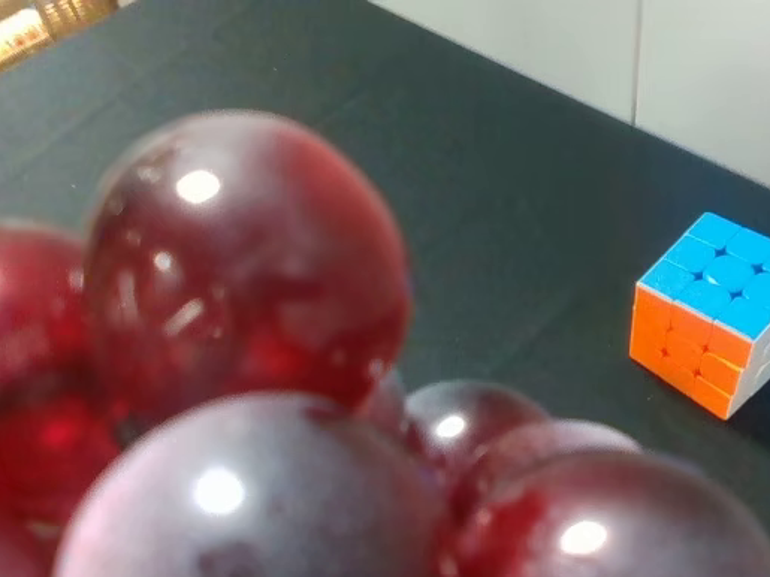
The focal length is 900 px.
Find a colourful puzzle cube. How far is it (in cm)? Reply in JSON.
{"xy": [721, 307], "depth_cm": 33.9}
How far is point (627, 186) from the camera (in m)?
0.455
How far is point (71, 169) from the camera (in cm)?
52.1
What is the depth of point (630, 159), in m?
0.466
